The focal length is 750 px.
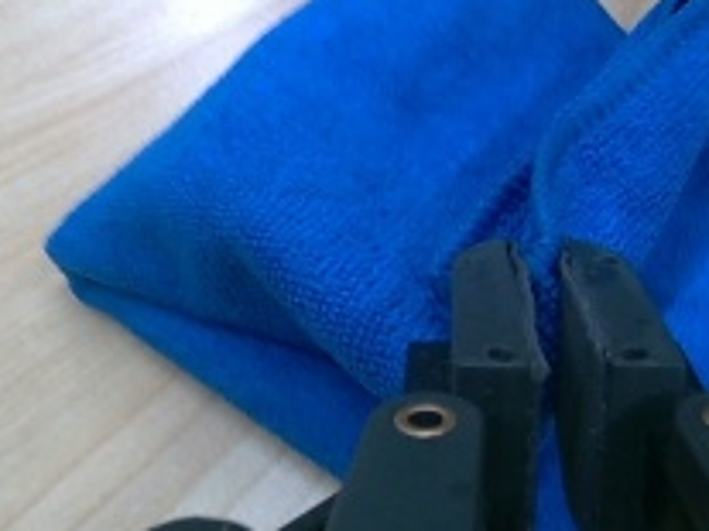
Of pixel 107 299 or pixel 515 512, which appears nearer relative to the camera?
pixel 515 512

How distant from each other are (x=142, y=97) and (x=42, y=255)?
0.06 m

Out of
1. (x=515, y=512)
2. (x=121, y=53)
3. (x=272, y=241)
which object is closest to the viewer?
(x=515, y=512)

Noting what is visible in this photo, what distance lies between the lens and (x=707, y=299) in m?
0.16

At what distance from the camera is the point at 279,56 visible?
0.572 ft

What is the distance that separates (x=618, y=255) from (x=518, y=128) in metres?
0.09

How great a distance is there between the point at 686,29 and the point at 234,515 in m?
0.14

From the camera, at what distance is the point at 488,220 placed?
0.16m

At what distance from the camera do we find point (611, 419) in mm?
72

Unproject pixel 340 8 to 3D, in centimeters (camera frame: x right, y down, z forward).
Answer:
(-0.3, -6.4, 18.5)

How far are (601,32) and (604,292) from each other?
5.28 inches

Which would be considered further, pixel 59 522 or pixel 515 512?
pixel 59 522

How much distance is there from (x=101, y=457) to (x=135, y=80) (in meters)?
0.11

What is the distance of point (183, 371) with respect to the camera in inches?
6.61

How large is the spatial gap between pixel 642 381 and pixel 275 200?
0.316 feet

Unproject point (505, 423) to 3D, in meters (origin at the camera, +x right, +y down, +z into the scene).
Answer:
(0.016, 0.016, 0.076)

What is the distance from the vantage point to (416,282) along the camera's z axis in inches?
5.55

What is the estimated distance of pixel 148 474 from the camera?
0.15 m

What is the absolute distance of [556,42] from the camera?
190mm

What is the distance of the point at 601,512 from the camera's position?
73 millimetres

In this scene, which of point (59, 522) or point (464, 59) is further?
point (464, 59)

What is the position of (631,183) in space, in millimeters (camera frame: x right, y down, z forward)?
(50, -15, 128)

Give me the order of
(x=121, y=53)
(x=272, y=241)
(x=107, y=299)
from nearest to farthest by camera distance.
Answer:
(x=272, y=241) → (x=107, y=299) → (x=121, y=53)
